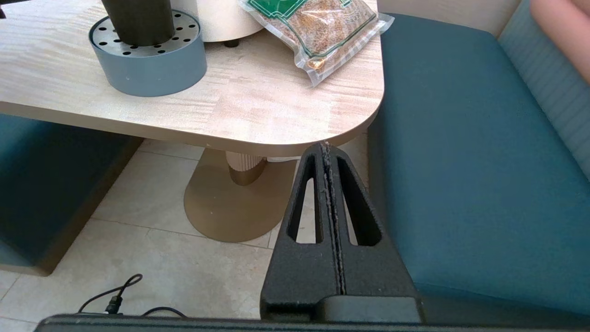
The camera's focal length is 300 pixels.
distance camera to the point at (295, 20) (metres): 0.38
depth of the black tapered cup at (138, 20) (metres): 0.31
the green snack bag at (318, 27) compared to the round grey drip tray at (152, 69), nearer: round grey drip tray
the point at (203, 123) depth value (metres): 0.34
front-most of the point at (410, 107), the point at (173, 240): point at (410, 107)
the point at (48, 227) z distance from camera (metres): 0.80
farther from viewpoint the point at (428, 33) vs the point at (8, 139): point at (428, 33)
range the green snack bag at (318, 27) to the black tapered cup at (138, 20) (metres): 0.22
